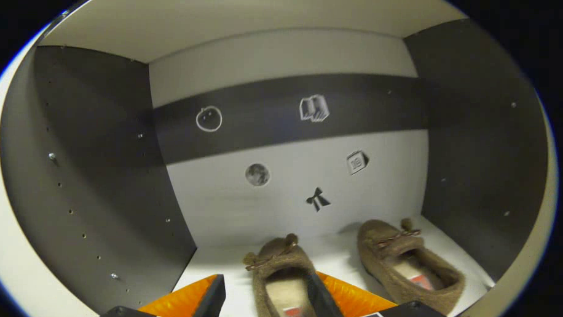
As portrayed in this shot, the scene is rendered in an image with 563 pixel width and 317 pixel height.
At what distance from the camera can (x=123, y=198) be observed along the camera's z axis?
0.184m

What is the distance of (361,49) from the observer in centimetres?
27.1

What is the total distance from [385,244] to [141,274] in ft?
1.029

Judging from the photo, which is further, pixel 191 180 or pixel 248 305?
pixel 191 180

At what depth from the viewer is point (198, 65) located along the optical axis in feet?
0.875

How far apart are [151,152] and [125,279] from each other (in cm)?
22.0

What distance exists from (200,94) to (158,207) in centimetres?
21.5

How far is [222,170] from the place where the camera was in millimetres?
306

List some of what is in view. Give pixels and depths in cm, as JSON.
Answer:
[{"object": "back wall", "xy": [263, 206], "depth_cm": 32.2}]

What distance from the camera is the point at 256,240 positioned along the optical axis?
337 mm

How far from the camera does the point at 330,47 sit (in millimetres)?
271

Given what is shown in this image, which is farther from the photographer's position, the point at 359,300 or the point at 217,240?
the point at 217,240

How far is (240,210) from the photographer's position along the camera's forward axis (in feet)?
1.056

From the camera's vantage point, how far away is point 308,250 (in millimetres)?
306

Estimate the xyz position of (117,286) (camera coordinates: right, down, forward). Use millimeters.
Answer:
(-180, 154, 112)

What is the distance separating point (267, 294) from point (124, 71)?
0.401 m

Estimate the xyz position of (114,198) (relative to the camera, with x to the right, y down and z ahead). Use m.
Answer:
(-0.198, 0.047, 0.167)

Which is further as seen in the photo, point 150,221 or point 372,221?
point 372,221
